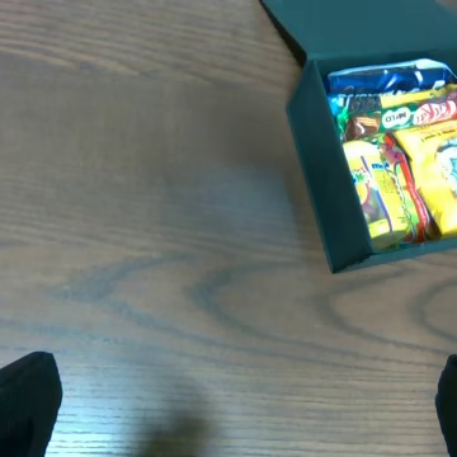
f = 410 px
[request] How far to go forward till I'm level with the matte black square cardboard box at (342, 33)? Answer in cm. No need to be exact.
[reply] 38
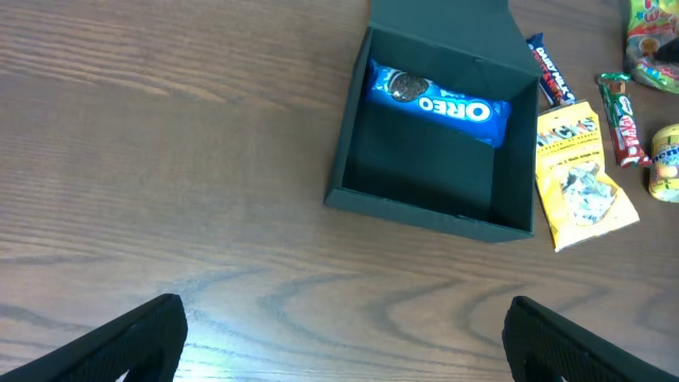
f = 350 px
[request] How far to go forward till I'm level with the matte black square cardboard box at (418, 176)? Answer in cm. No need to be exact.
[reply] 30
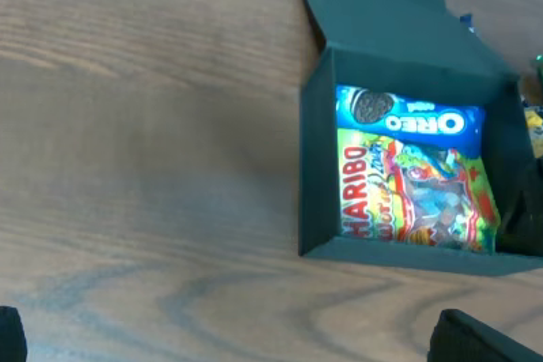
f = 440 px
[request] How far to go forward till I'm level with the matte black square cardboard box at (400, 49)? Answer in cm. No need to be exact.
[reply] 38
